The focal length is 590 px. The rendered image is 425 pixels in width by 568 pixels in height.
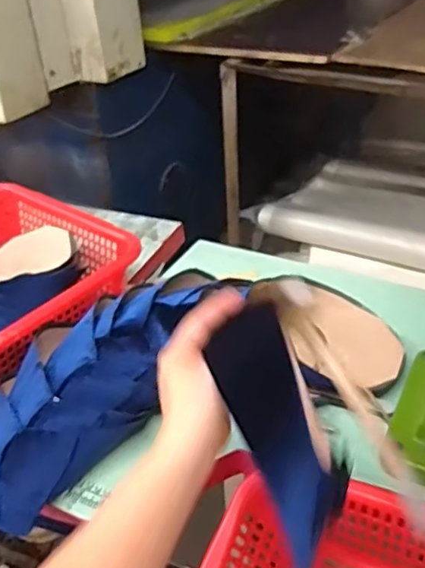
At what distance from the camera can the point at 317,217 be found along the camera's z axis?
170.9 centimetres

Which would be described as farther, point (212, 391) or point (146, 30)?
point (146, 30)

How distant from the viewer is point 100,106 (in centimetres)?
143.6

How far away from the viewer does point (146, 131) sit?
160.6 centimetres

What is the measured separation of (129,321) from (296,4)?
5.007ft

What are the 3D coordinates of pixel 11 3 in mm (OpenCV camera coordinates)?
(-398, -556, 1202)

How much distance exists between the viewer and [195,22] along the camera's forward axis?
5.155 feet

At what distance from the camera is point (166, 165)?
1701mm

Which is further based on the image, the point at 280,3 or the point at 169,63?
the point at 280,3

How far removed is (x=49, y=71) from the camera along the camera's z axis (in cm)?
134.0

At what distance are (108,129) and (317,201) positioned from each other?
2.444ft

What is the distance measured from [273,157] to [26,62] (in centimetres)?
105.2

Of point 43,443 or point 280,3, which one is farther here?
point 280,3

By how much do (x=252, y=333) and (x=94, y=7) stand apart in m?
1.093

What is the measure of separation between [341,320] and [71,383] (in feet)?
1.016

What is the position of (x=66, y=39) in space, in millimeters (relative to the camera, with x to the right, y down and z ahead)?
(-321, -536, 1328)

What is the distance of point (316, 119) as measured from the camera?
2.050 meters

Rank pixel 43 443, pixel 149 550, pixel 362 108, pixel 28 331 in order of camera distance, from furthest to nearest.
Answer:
pixel 362 108, pixel 28 331, pixel 43 443, pixel 149 550

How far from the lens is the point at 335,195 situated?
76.45 inches

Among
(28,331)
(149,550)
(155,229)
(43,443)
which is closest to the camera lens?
(149,550)

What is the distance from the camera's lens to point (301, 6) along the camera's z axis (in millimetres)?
1843

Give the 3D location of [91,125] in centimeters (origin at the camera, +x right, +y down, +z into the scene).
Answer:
(-29.4, -38.4, 146.0)

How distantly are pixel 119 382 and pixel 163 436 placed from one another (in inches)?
6.87
